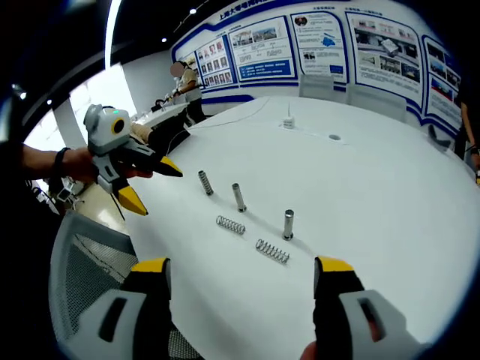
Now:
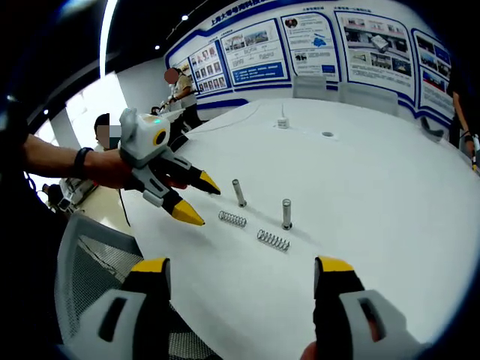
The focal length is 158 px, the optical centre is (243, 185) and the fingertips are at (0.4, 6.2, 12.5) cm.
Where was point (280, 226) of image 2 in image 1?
[281, 235]
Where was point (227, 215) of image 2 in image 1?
[225, 221]
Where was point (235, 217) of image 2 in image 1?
[234, 223]
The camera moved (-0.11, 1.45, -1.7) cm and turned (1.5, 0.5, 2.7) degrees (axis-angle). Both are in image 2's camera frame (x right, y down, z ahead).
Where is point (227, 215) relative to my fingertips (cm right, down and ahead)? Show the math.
Same point in image 1: (225, 221)
Lens distortion: small
With the camera's turn undone = (225, 221) rotated by (-1.5, -0.5, -2.7) degrees = (225, 226)
Disparity in y = 226 − 215 = 11 px
Pixels from centre = 226 − 185 = 41 px
Depth = (focal length × move down − pixels from centre × move ahead) / disparity = (158 × 1.45 − 41 × (-1.7)) / 11 = (229.1 − (-69.7)) / 11 = 298.8 / 11 = 27.2 cm
Right of the camera = (x − centre x) × depth / focal length = (227 − 243) × 27.2 / 158 = -2.8 cm
Down from the camera = (y − centre y) × depth / focal length = (215 − 185) × 27.2 / 158 = 5.2 cm
Offset = (right, down, depth) − fingertips = (-2.8, 5.2, 27.2) − (0.4, 6.2, 12.5) = (-3.2, -1.0, 14.7) cm
Between the fingers? no
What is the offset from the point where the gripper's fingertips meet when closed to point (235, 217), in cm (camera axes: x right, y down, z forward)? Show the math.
Same point in image 1: (234, 223)
Lens distortion: small
With the camera's turn undone = (234, 223) rotated by (-1.5, -0.5, -2.7) degrees = (234, 228)
Disparity in y = 228 − 217 = 11 px
Pixels from centre = 228 − 185 = 43 px
Depth = (focal length × move down − pixels from centre × move ahead) / disparity = (158 × 1.45 − 43 × (-1.7)) / 11 = (229.1 − (-73.1)) / 11 = 302.2 / 11 = 27.5 cm
Right of the camera = (x − centre x) × depth / focal length = (235 − 243) × 27.5 / 158 = -1.4 cm
Down from the camera = (y − centre y) × depth / focal length = (217 − 185) × 27.5 / 158 = 5.6 cm
Offset = (right, down, depth) − fingertips = (-1.4, 5.6, 27.5) − (0.4, 6.2, 12.5) = (-1.8, -0.6, 15.0) cm
Between the fingers? no
